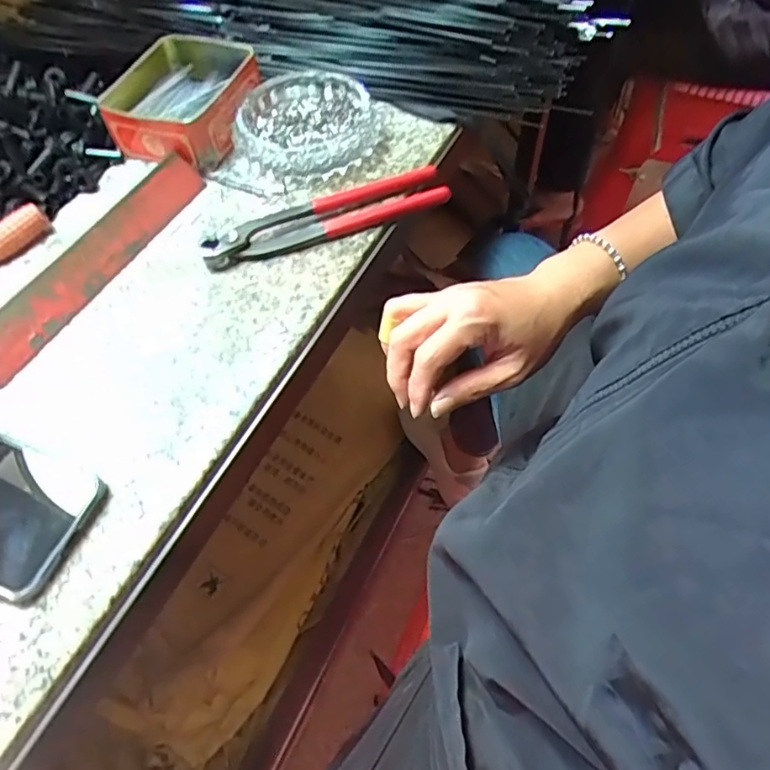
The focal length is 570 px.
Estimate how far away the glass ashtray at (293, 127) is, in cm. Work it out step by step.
Opposite edges: (208, 176), (374, 108)
Actual size parallel to the image plane ≈ 15.3 cm
Size in pixels = √((374 - 208)² + (176 - 108)²) = 179 px
Distance from the camera = focal length · actual size / size in pixels = 570 · 15.3 / 179 = 48.7 cm
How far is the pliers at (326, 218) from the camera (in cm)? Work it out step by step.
Opposite edges: (204, 260), (447, 185)
Actual size parallel to the image plane ≈ 19.8 cm
Size in pixels = √((447 - 204)² + (260 - 185)²) = 254 px
Distance from the camera = focal length · actual size / size in pixels = 570 · 19.8 / 254 = 44.4 cm
